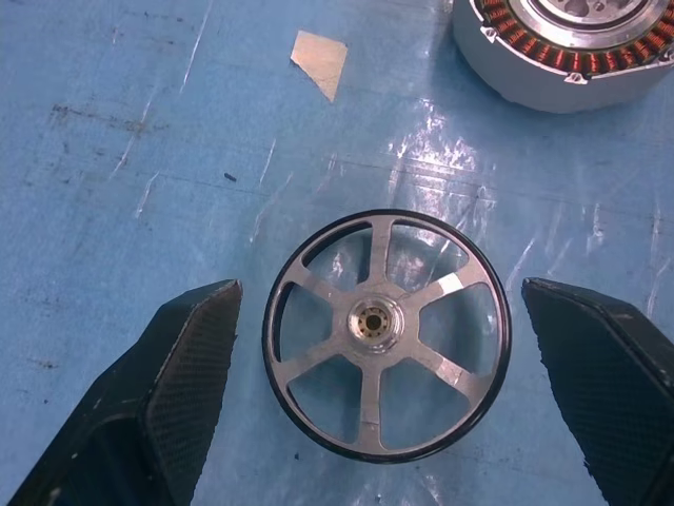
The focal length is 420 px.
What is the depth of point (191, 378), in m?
0.074
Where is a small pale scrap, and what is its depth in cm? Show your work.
Position in the image: (319, 55)
Edge pixels: (292, 59), (341, 73)
Size in pixels = sqrt((341 - 292)^2 + (73 - 59)^2) = 51 px
True size ≈ 2.3 cm
Depth = focal length * true size / size in pixels = 420 * 2.3 / 51 = 18.9 cm
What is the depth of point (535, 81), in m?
0.147
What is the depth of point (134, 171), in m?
0.179
